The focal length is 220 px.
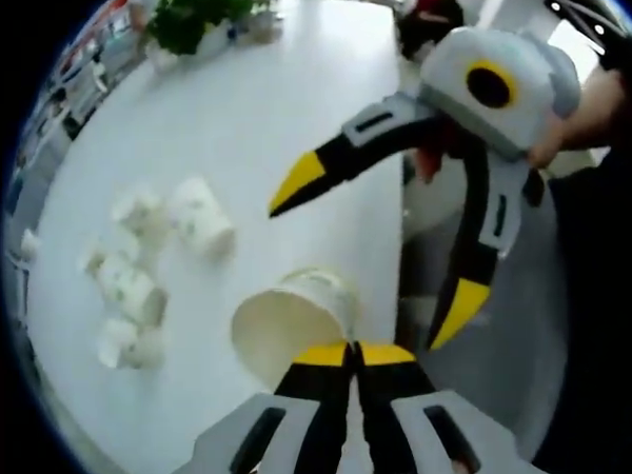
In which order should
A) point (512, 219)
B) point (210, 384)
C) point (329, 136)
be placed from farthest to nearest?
point (329, 136) → point (210, 384) → point (512, 219)

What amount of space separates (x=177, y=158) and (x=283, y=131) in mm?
189

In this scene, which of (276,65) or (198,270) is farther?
(276,65)

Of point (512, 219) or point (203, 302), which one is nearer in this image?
point (512, 219)

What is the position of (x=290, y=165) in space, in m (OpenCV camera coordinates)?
(-0.038, -0.098, 0.301)

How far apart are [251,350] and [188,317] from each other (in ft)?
0.558

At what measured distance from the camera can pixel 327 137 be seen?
0.322 m

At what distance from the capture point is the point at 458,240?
11.2 cm

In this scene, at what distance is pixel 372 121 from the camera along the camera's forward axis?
125 mm

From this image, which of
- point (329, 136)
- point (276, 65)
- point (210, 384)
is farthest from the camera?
point (276, 65)

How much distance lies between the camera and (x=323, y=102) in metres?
0.356

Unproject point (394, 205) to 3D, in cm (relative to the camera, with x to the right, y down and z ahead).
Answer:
(10.2, -4.2, 28.1)

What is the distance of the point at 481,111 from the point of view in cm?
7.7

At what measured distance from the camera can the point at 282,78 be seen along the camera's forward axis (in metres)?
0.390

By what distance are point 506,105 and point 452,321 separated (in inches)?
4.72

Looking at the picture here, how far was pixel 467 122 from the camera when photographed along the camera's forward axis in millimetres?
94

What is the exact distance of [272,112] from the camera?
34.5 centimetres

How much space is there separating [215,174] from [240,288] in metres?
0.170

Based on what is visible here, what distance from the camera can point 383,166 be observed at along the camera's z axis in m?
0.303

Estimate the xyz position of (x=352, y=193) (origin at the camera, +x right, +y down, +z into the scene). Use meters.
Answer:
(0.047, -0.057, 0.286)

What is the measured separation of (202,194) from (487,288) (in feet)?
0.881

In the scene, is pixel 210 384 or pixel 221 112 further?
pixel 221 112

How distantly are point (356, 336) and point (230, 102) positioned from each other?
451 millimetres
